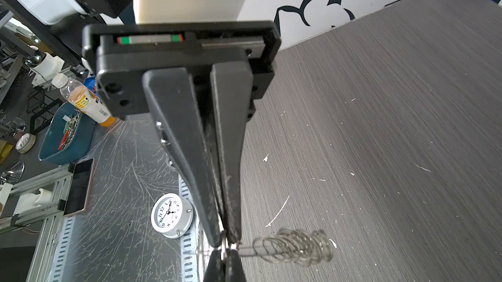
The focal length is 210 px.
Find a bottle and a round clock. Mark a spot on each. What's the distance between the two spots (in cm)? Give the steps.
Bottle: at (75, 92), depth: about 63.1 cm
Round clock: at (172, 214), depth: about 45.8 cm
Gap in the image plane: about 44.6 cm
Depth gap = 63.1 - 45.8 = 17.3 cm
Total distance = sqrt(gap in the image plane^2 + depth gap^2) = sqrt(44.6^2 + 17.3^2) = 47.8 cm
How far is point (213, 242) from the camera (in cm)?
9.6
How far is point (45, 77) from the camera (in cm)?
102.2
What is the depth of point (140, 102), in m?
0.116
